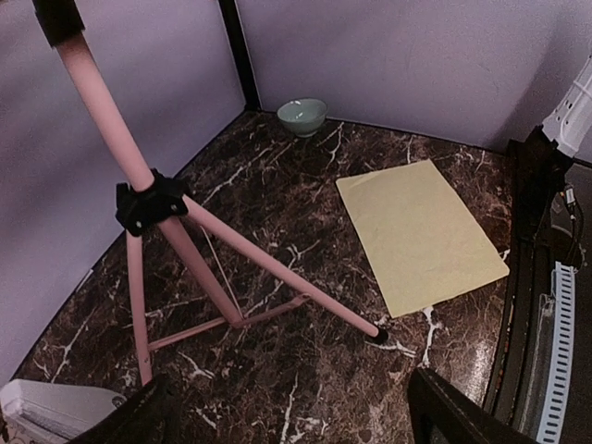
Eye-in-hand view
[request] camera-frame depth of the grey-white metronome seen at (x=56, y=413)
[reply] The camera is 229 millimetres from the grey-white metronome seen at (x=56, y=413).
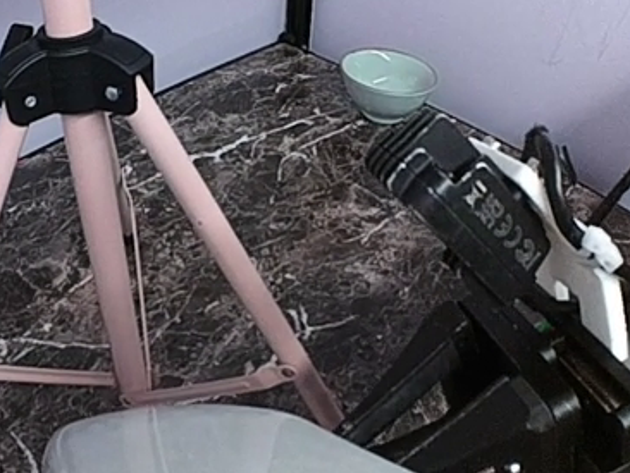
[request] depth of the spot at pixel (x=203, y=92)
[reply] The camera is 733 millimetres from the spot at pixel (x=203, y=92).
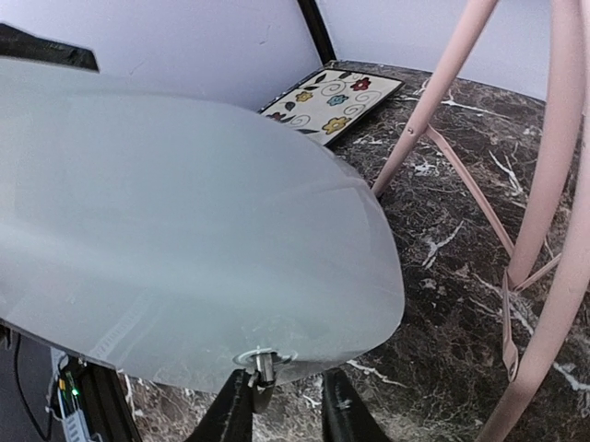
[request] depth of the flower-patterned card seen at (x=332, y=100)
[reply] The camera is 536 millimetres from the flower-patterned card seen at (x=332, y=100).
